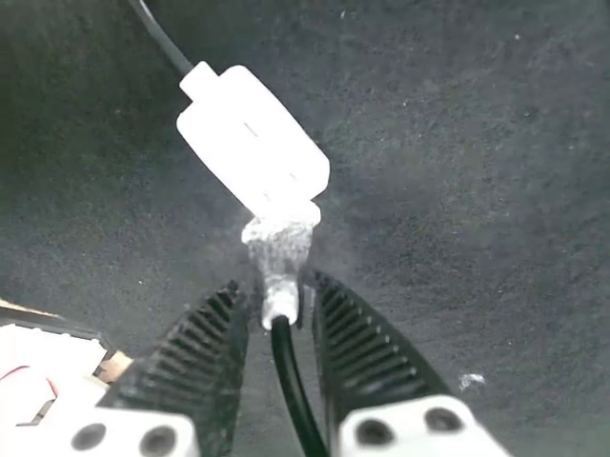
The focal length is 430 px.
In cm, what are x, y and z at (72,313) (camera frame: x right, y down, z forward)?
(-11.2, 4.5, 21.5)

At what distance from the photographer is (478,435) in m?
0.074

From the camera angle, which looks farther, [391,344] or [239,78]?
[239,78]

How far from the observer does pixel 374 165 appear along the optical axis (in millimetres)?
162

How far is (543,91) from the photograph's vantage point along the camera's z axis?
143 mm

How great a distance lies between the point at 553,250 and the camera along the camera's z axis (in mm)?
173

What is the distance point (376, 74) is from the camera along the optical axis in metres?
0.145

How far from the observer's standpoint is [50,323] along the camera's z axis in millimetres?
220

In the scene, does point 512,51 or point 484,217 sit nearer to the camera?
point 512,51

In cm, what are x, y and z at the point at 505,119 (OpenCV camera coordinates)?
(7.0, -3.5, 14.9)

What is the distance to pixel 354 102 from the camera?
0.151 meters

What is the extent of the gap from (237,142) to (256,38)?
3.6 centimetres

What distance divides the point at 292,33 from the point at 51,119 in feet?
0.317

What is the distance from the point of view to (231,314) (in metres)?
0.111

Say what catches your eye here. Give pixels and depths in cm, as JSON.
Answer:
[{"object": "white socket block", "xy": [254, 144], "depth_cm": 13.8}]

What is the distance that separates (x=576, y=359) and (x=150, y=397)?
0.199 metres

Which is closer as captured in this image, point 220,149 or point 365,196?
point 220,149

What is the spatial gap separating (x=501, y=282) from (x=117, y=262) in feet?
0.551
